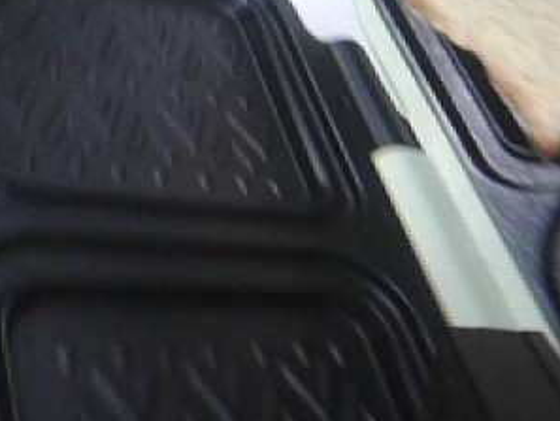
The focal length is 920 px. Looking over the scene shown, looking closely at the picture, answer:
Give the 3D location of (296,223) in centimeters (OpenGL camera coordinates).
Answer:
(0.5, -0.4, -26.3)

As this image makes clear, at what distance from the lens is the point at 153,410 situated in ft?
0.654

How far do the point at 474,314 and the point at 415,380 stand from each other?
3.5 cm

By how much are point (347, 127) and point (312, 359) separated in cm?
9.5

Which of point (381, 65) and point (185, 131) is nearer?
point (185, 131)

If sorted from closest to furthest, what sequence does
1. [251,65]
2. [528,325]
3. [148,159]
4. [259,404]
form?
[259,404] < [148,159] < [528,325] < [251,65]

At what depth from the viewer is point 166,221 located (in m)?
0.235

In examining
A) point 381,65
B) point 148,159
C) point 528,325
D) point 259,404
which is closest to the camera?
point 259,404

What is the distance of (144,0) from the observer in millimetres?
294

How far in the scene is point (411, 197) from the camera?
28.4 cm

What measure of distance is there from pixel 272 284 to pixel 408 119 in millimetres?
99

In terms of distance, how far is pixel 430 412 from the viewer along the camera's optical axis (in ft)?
0.365

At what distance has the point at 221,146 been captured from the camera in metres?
0.270

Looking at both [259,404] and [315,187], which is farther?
[315,187]

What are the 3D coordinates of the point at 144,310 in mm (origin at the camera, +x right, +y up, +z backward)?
(-32, -23, -215)

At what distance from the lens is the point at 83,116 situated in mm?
246

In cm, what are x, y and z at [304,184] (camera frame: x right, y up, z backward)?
(0.7, 0.8, -27.9)

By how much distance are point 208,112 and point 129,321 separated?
8.7 cm

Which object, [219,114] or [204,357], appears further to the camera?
[219,114]

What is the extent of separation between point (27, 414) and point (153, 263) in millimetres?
52

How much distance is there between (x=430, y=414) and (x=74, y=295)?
0.377ft

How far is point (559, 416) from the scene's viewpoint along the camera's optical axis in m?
0.096

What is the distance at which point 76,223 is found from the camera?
0.218 meters
